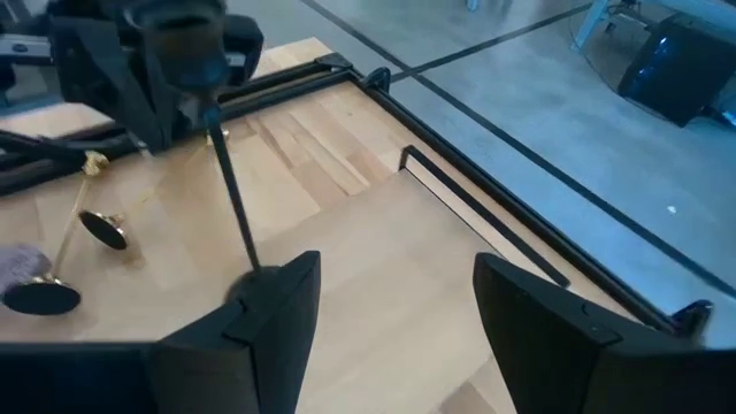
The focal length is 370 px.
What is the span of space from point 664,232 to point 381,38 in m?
2.12

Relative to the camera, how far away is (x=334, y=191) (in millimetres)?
587

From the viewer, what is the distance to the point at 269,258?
333 millimetres

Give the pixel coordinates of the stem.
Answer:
(234,197)

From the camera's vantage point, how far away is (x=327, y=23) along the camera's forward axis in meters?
2.80

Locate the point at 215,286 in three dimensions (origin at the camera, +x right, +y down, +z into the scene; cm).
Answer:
(-19.1, 10.3, 46.8)

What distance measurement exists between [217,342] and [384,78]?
762mm

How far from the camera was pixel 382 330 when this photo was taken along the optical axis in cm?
29.9

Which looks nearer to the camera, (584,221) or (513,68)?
(584,221)

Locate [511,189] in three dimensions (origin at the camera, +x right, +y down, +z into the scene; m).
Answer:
(0.712, -0.080, 1.835)

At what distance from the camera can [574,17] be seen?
3272 millimetres

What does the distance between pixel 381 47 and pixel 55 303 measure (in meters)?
2.58

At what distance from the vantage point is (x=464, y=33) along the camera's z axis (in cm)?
287.4

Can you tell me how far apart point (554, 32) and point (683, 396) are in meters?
3.63

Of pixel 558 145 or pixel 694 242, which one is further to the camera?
pixel 558 145

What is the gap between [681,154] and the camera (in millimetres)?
2125

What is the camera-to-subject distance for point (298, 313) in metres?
0.08

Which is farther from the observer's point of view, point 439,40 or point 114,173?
point 439,40
